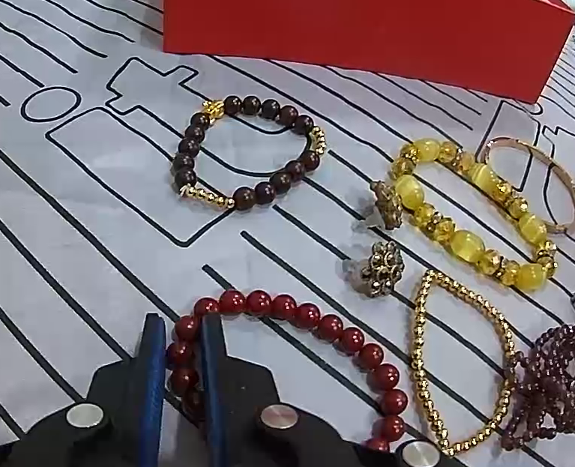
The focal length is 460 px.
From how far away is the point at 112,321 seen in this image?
0.409ft

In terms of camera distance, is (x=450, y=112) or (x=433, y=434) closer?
(x=433, y=434)

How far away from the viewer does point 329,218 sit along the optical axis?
16.6 centimetres

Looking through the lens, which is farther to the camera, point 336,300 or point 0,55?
point 0,55

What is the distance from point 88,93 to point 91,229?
76 mm

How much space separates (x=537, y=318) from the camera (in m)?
0.159

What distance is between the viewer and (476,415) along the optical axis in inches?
5.15

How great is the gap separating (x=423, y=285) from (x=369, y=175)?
5.3cm

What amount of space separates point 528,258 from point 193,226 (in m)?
0.138

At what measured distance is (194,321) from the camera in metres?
0.128

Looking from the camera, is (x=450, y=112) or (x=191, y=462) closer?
(x=191, y=462)

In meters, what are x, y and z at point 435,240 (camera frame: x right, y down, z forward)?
(0.057, 0.003, 0.170)

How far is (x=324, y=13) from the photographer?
20.1 cm

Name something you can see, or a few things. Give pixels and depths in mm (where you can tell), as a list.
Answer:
- red bead bracelet (321,323)
- dark brown bead bracelet (244,157)
- yellow bead bracelet (465,216)
- gold chain (459,366)
- open red box (355,9): 200 mm

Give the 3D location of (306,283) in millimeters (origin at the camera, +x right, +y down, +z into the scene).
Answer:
(6, 16, 147)

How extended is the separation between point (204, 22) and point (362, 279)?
0.138 m

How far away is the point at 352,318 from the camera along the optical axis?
14.3cm

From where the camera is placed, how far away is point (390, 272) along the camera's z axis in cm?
14.6
